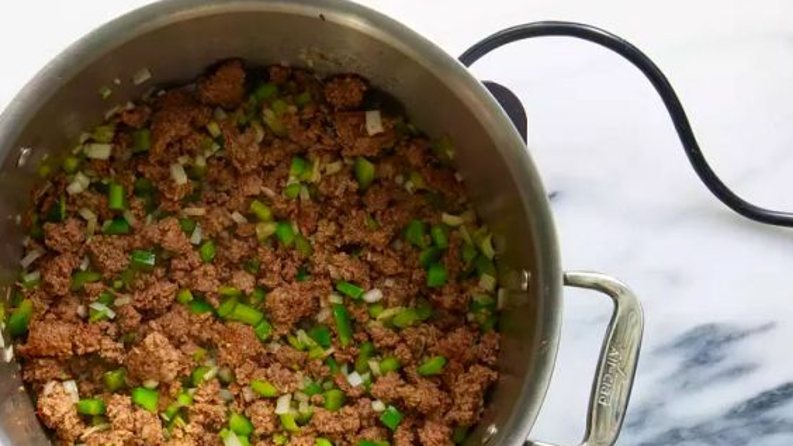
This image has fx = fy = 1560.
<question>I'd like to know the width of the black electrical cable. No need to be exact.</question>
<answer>About 0.01 m</answer>
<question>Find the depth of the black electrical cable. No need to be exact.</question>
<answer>About 0.84 m</answer>
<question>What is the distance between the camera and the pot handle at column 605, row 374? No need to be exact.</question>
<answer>About 0.74 m</answer>
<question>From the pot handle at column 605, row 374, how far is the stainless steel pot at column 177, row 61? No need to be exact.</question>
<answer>About 0.27 m</answer>
